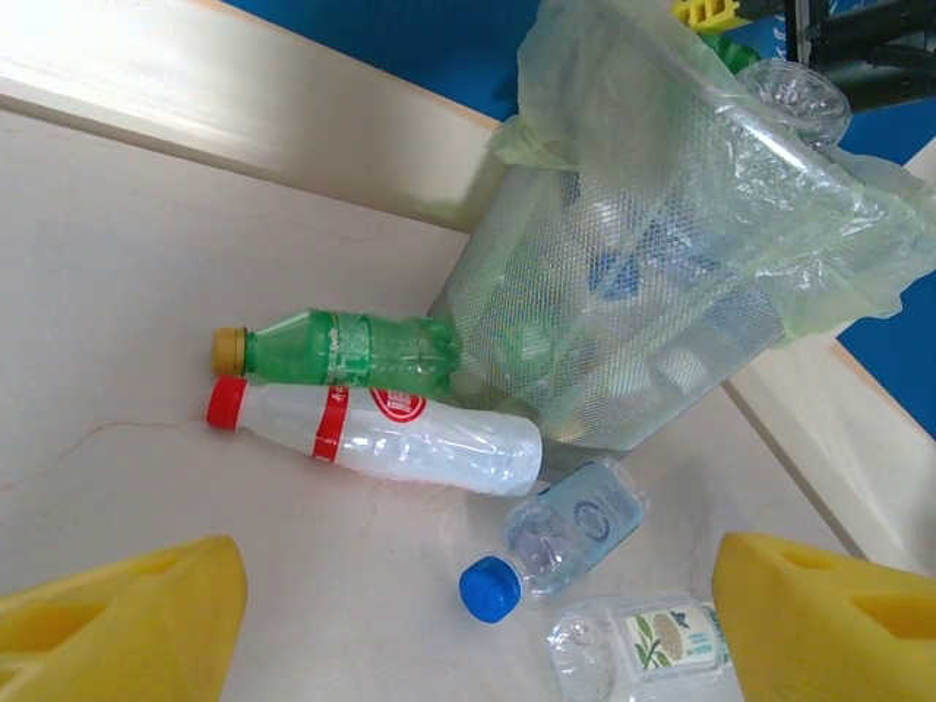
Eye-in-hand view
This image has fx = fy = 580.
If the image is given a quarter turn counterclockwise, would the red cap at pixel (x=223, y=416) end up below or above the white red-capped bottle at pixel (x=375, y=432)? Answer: below
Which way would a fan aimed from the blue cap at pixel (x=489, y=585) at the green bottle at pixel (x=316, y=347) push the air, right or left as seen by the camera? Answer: left
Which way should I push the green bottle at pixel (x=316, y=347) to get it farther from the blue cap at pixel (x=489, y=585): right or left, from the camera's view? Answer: left
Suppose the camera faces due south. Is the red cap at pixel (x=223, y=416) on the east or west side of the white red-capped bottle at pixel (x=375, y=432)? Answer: east
